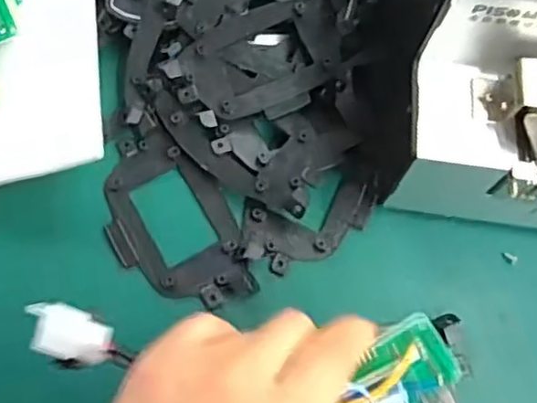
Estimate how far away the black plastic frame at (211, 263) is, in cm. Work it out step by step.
Endpoints: (125, 152), (218, 308)
True span ≈ 10.8 cm
Apparent span = √((218 - 125)² + (308 - 152)²) = 182 px
Focal length ≈ 640 px
Distance from the camera = focal length · true span / apparent span = 640 · 10.8 / 182 = 38.0 cm
